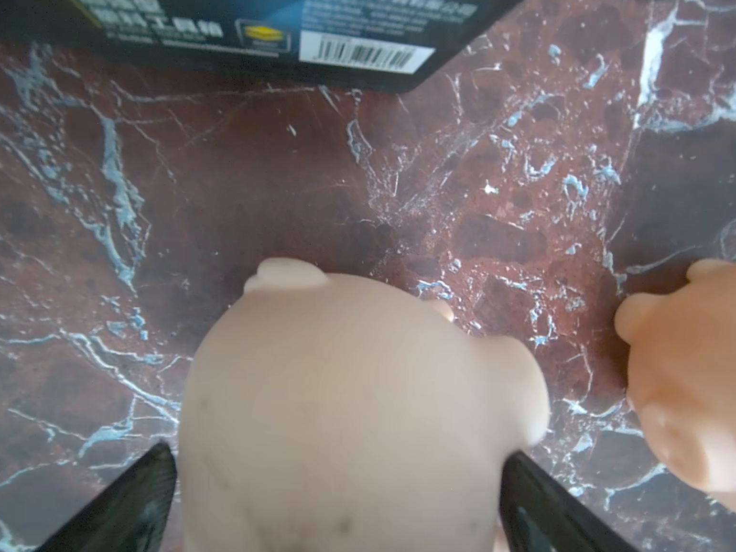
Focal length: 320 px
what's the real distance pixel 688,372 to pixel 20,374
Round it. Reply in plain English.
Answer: Taking depth into account, pixel 688,372 and pixel 20,374 are 0.29 m apart.
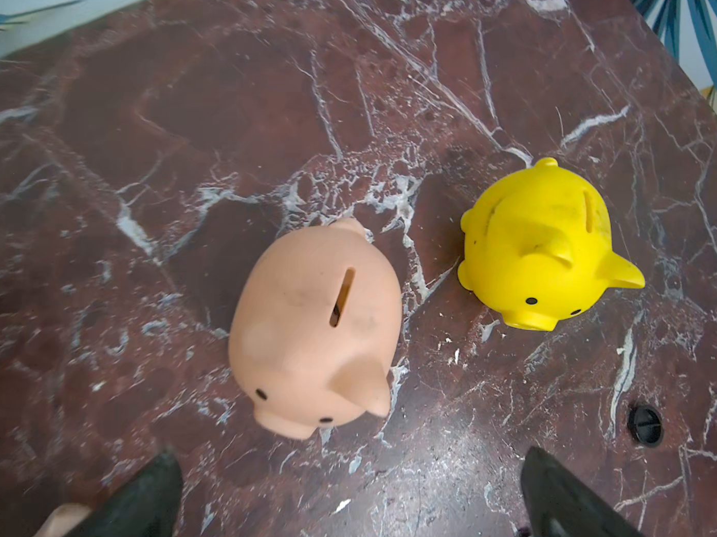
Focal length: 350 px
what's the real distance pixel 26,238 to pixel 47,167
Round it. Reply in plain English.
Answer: Taking depth into account, pixel 26,238 and pixel 47,167 are 0.05 m apart.
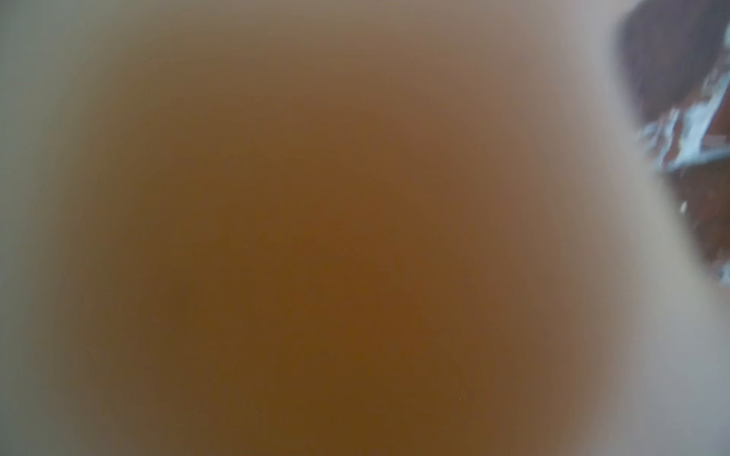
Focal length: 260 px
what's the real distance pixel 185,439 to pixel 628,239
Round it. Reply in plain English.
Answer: Taking depth into account, pixel 185,439 and pixel 628,239 are 0.18 m apart.
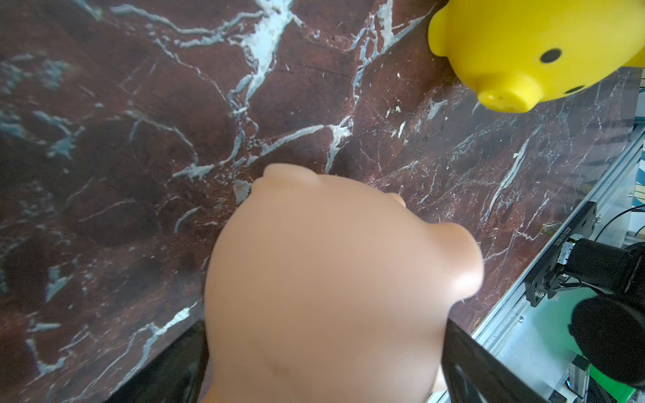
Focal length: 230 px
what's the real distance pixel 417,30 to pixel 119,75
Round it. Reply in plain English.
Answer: Taking depth into account, pixel 417,30 and pixel 119,75 are 0.18 m apart.
